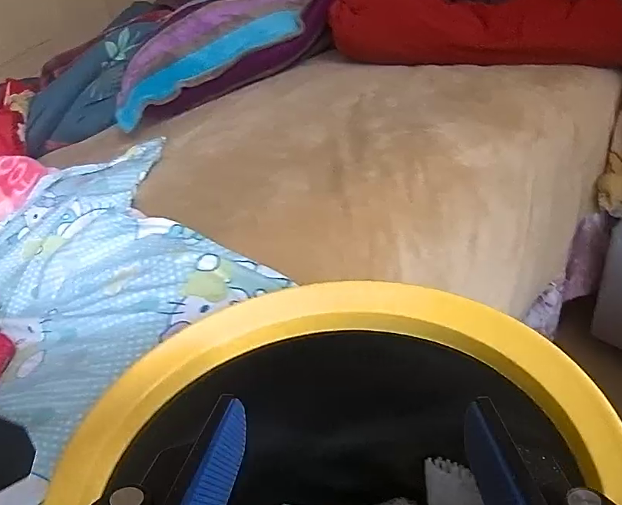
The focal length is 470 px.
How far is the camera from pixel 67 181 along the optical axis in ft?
2.053

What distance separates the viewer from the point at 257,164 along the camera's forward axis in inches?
20.14

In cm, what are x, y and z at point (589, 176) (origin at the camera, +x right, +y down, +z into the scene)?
(38.9, -11.6, 57.8)

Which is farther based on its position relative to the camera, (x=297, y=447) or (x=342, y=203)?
(x=342, y=203)

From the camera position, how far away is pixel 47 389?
0.294 metres

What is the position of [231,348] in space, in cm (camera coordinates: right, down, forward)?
(-4.5, 5.3, 26.0)

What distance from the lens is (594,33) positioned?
0.535 m

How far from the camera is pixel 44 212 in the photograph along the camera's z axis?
573mm

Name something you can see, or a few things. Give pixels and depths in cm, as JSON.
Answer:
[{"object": "light blue Hello Kitty blanket", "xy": [90, 263], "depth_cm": 41.2}, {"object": "beige cover", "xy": [382, 171], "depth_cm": 43.3}]

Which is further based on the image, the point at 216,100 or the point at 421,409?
the point at 216,100

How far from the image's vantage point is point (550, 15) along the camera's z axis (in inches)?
21.96

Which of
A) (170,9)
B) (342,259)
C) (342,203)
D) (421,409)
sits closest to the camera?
(421,409)

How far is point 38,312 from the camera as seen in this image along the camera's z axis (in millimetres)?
399

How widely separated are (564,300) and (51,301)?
72.9cm

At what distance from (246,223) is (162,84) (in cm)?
47.1

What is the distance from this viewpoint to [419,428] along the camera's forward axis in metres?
0.287

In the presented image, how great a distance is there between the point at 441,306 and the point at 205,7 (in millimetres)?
815

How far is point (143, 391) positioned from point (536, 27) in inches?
26.05
